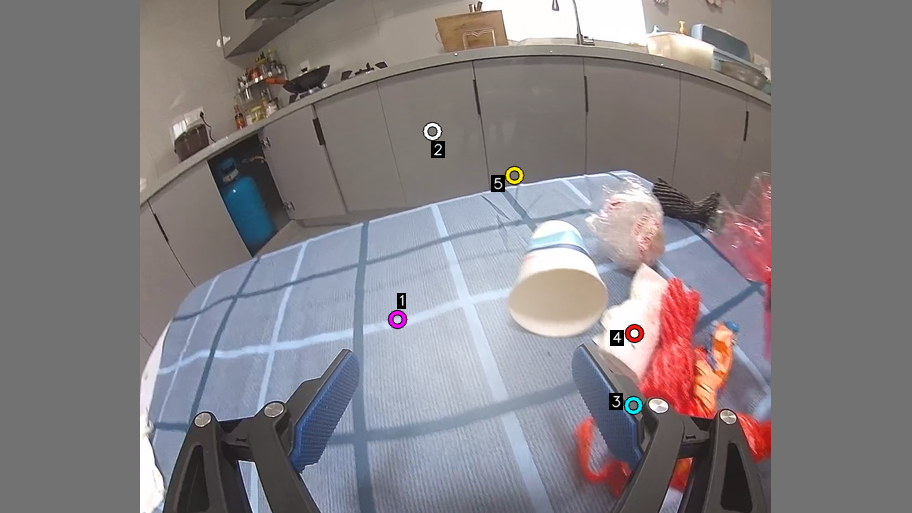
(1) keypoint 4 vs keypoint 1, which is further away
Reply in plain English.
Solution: Keypoint 1 is farther.
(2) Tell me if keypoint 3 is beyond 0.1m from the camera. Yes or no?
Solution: no
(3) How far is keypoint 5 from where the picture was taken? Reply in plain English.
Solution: 1.173m or so.
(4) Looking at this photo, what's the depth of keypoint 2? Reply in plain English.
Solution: It's about 1.133m away.
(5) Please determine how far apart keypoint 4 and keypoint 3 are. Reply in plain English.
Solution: Roughly 0.128m in a straight line.
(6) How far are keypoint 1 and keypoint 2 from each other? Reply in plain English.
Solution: approx 1.065m
